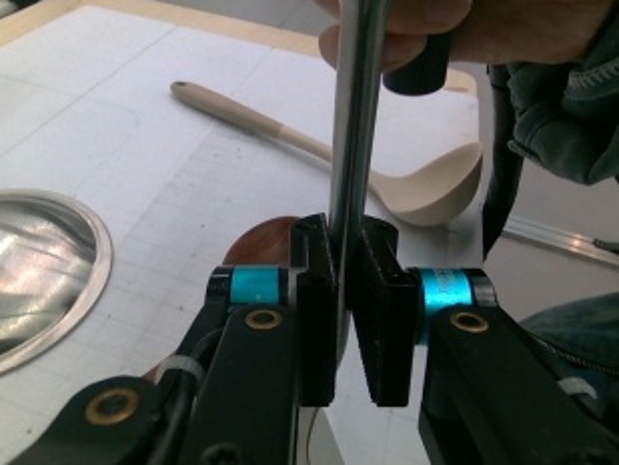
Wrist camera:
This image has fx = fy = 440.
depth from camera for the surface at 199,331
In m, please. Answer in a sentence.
In this image, the depth of the surface at 199,331 is roughly 0.076 m.

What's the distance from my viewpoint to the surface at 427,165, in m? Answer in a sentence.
The surface at 427,165 lies at roughly 0.358 m from the camera.

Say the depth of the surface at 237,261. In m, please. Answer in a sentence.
By my estimate, the surface at 237,261 is 0.271 m from the camera.

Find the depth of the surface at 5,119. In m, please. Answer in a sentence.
The photo places the surface at 5,119 at a depth of 0.358 m.

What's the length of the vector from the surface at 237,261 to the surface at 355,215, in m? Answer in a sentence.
Measured point to point, the surface at 237,261 and the surface at 355,215 are 0.187 m apart.

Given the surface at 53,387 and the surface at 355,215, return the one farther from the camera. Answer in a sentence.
Comparing the surface at 355,215 and the surface at 53,387, the more distant object is the surface at 53,387.

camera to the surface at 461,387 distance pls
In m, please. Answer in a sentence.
The z-distance from the camera to the surface at 461,387 is 0.062 m.

